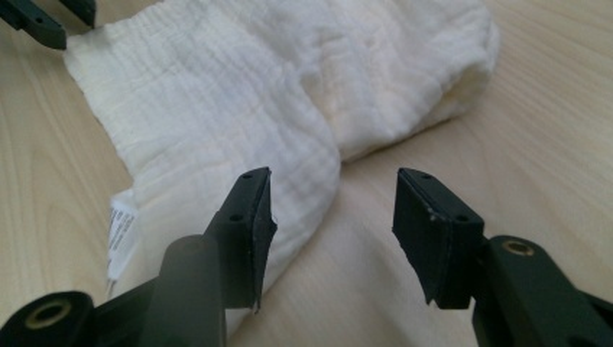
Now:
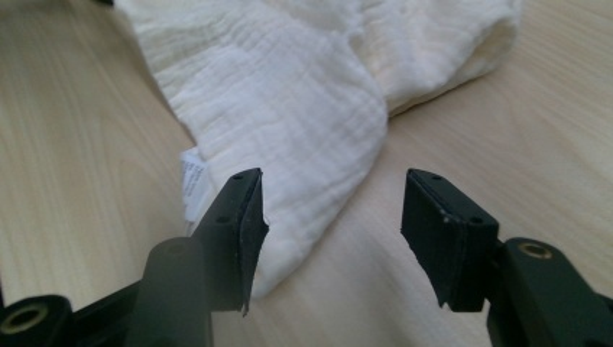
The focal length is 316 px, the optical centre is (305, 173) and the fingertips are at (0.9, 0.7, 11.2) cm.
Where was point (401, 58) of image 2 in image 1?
[358, 102]
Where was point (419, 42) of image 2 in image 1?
[384, 81]
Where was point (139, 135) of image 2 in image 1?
[72, 174]
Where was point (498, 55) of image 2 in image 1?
[470, 98]
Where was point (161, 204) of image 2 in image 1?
[87, 258]
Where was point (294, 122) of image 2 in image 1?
[240, 164]
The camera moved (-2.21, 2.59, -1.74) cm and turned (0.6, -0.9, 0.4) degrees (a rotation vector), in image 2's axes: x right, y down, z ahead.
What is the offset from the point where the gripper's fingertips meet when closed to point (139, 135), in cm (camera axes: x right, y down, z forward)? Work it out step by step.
Match in image 1: (72, 174)
Lens distortion: small
Without the rotation = (72, 174) rotated by (-0.6, 0.9, -0.4) degrees = (80, 179)
Parallax in x = 80 - 139 = -59 px
Pixels from centre = 80 - 305 = -225 px
Depth = (focal length × move right - pixels from centre × move ahead) / parallax = (316 × (-2.21) - (-225) × (-1.74)) / (-59) = (-698.36 - 391.5) / (-59) = -1089.86 / (-59) = 18.5 cm
Right of the camera = (x - centre x) × depth / focal length = (139 - 305) × 18.5 / 316 = -9.7 cm
Down from the camera = (y - centre y) × depth / focal length = (135 - 173) × 18.5 / 316 = -2.2 cm
From the fingertips = (right, down, depth) - fingertips = (-9.7, -2.2, 18.5) - (0.9, 0.7, 11.2) = (-10.6, -2.9, 7.3) cm
Between the fingers? no
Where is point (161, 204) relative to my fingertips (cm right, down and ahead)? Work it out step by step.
Match in image 1: (87, 258)
Lens distortion: small
Without the rotation = (87, 258) rotated by (-0.6, 0.9, -0.4) degrees = (94, 262)
Parallax in x = 94 - 161 = -67 px
Pixels from centre = 94 - 305 = -211 px
Depth = (focal length × move right - pixels from centre × move ahead) / parallax = (316 × (-2.21) - (-211) × (-1.74)) / (-67) = (-698.36 - 367.14) / (-67) = -1065.5 / (-67) = 15.9 cm
Right of the camera = (x - centre x) × depth / focal length = (161 - 305) × 15.9 / 316 = -7.2 cm
Down from the camera = (y - centre y) × depth / focal length = (204 - 173) × 15.9 / 316 = 1.6 cm
From the fingertips = (right, down, depth) - fingertips = (-7.2, 1.6, 15.9) - (0.9, 0.7, 11.2) = (-8.1, 0.9, 4.7) cm
Between the fingers? no
